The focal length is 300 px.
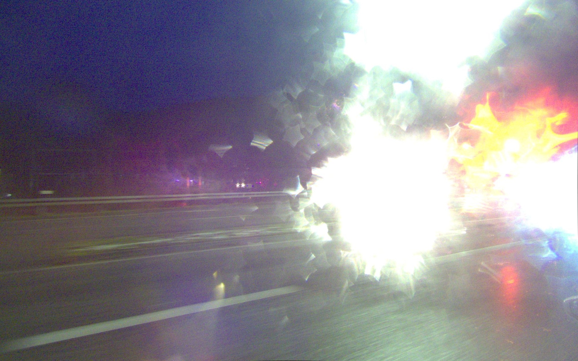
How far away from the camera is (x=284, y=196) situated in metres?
22.1

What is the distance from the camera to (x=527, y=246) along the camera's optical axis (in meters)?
6.89

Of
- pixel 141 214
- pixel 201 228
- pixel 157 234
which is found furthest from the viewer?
pixel 141 214

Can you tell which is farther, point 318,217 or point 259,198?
point 259,198

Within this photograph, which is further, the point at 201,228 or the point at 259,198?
the point at 259,198

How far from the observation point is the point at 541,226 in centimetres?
979

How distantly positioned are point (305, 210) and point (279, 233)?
5.92 metres

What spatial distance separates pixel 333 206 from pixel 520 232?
792 centimetres

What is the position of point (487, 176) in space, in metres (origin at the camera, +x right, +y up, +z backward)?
(29.00, 0.95, -43.80)

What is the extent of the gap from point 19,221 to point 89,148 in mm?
55633

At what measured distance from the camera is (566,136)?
30.7 metres

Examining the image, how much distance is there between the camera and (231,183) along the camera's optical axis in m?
21.6

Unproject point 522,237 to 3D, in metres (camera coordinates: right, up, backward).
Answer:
(6.11, -1.39, -7.84)

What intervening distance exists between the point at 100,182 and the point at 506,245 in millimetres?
20905

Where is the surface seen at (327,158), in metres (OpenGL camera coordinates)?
(3.16, 2.00, -25.62)

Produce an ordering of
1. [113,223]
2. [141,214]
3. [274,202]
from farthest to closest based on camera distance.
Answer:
[274,202] → [141,214] → [113,223]

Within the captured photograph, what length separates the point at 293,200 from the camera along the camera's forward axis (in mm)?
20774

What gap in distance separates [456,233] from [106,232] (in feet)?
31.7

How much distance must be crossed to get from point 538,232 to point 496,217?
11.6 ft

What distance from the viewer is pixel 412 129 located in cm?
1166

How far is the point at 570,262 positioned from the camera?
570cm

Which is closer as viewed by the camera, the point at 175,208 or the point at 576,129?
the point at 175,208

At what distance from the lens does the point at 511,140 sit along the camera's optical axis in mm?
15607
